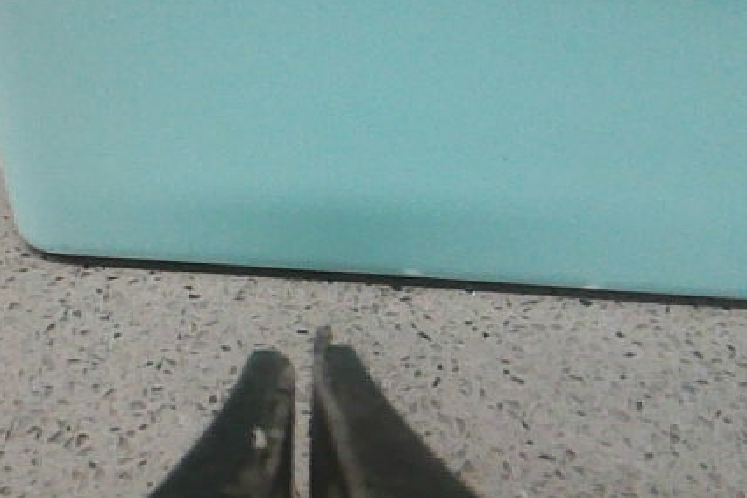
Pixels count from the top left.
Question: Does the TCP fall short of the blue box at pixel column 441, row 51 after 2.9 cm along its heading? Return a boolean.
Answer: True

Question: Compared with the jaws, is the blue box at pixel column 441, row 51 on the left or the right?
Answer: For alignment with the blue box at pixel column 441, row 51, the direction of travel is right.

